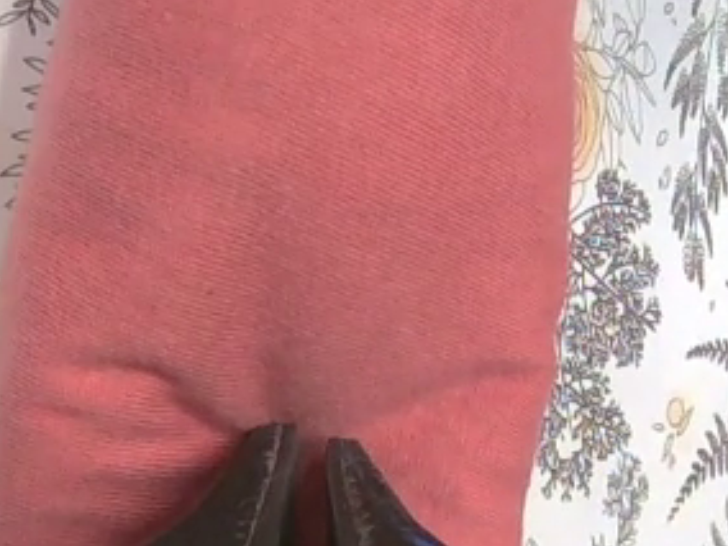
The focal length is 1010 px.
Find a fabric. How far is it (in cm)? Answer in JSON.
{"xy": [321, 16], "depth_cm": 12.6}
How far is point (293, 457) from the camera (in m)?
0.13
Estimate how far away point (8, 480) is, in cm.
12.7
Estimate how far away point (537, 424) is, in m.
0.16
